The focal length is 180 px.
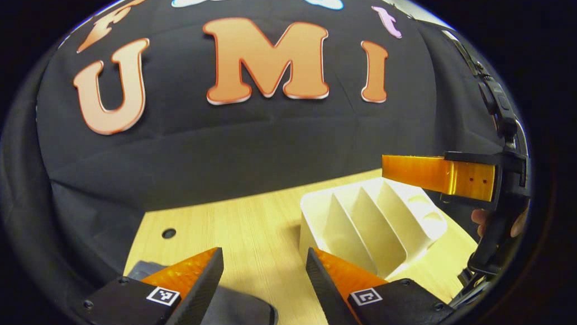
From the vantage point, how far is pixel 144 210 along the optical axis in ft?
1.68

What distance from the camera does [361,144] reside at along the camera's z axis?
66.8 centimetres

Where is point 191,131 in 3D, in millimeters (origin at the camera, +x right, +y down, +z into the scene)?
(-276, -109, 460)

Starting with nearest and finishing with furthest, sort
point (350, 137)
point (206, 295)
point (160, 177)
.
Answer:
1. point (206, 295)
2. point (160, 177)
3. point (350, 137)

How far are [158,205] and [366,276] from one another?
0.72m

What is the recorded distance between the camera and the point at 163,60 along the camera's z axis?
31.7cm

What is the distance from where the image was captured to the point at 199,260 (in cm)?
9.9

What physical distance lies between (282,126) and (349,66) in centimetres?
32.8

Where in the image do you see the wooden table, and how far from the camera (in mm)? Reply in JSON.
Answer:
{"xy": [247, 237], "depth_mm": 468}

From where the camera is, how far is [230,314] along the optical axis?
0.21 m

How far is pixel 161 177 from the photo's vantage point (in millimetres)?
491

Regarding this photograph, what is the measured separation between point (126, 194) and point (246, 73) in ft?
2.08

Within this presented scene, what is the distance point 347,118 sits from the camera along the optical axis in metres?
0.60

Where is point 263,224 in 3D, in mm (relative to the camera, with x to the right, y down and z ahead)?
(-74, 219, 527)

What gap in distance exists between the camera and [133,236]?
51.9 cm

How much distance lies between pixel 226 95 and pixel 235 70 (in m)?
0.09

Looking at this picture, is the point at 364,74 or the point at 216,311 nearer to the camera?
the point at 216,311

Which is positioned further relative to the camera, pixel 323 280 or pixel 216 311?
pixel 216 311
